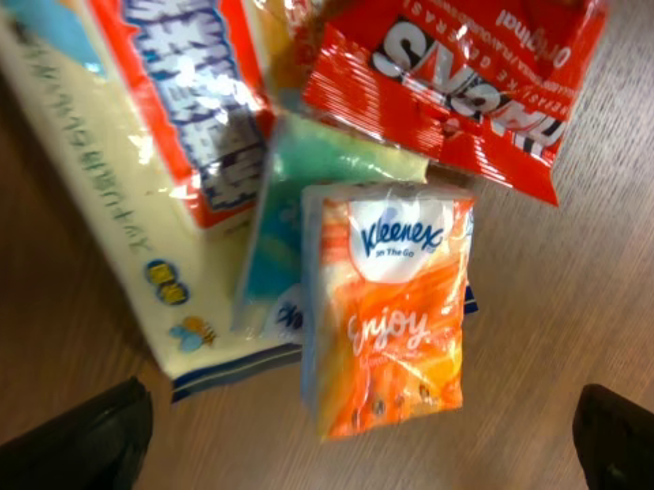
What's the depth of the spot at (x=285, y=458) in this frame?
0.240 m
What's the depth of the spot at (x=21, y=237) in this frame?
0.184 m
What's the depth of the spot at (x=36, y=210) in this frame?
0.182 m
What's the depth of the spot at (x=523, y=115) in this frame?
0.162 m
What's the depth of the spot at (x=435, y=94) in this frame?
0.157 m
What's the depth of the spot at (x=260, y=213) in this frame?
0.149 m
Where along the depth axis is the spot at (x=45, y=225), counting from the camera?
0.184 m
